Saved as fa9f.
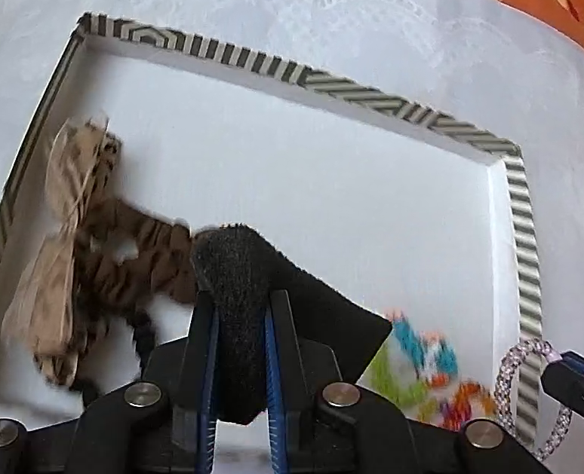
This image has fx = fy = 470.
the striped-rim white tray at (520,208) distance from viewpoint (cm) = 32
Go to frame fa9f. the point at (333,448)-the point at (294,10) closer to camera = point at (333,448)
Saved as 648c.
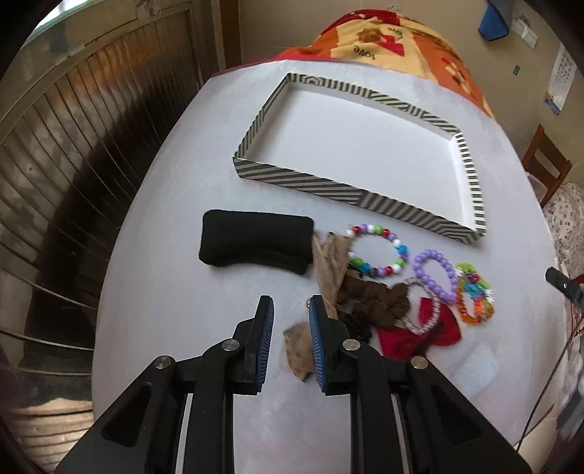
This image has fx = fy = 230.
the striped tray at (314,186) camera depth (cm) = 24
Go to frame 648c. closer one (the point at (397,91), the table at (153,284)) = table at (153,284)
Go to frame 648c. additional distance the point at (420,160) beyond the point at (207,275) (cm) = 8
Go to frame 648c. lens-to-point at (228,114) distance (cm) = 32
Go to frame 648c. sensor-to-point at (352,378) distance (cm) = 7
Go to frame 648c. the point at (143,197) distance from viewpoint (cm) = 24
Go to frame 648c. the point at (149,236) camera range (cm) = 22
